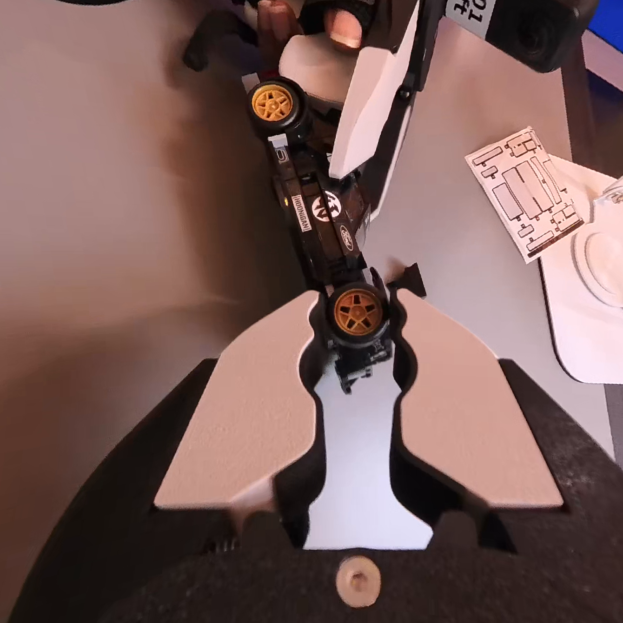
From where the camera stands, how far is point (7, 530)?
0.165m

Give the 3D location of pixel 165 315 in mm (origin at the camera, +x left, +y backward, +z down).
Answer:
(72, -206, 3)

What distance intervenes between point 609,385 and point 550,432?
312 millimetres

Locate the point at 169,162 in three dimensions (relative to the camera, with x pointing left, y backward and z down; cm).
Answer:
(7.8, -23.1, -8.6)

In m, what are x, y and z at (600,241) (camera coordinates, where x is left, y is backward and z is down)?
(-0.277, -0.322, -0.066)

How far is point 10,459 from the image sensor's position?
172 millimetres

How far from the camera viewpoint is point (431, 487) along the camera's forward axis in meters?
0.065

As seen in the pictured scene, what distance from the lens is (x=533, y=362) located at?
0.895 feet

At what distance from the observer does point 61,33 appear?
0.234 m

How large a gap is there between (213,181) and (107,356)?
4.54 inches

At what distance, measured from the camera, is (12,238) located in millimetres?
197

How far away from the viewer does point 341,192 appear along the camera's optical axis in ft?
0.557

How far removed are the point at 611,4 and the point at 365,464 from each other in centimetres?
61.4

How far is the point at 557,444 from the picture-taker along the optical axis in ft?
0.217

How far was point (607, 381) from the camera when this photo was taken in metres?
0.288
